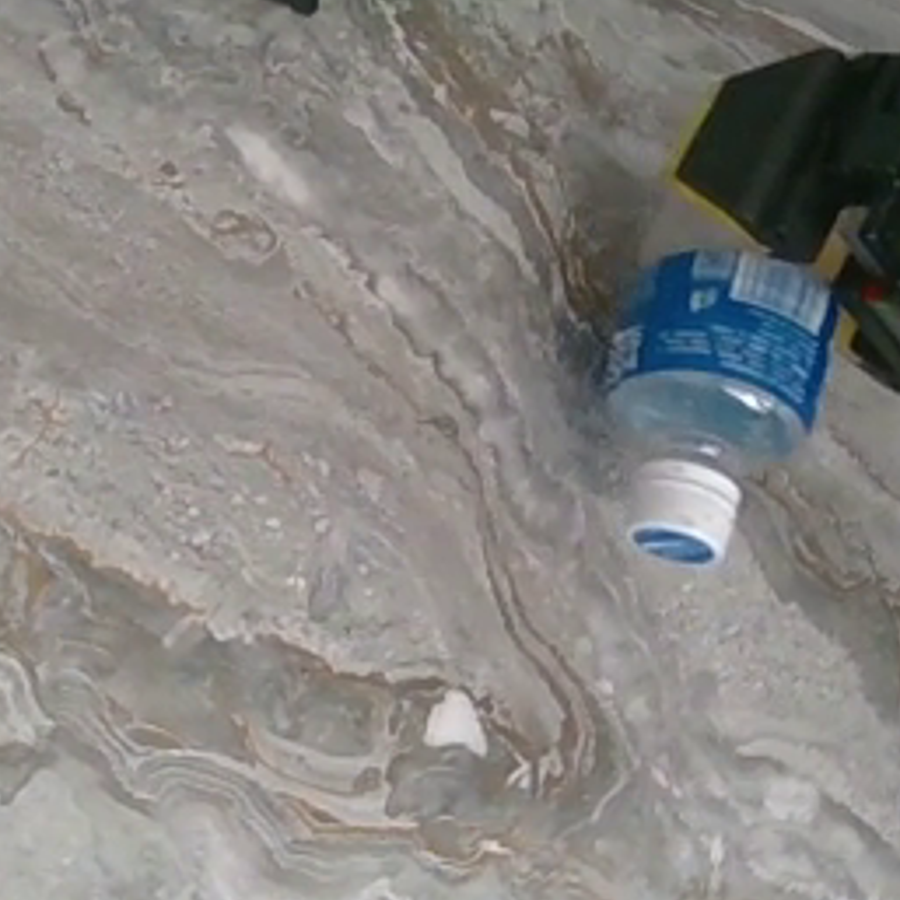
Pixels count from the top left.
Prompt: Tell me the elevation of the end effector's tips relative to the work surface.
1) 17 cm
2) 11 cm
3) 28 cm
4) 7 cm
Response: 3

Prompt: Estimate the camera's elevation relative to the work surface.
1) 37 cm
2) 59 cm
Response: 1

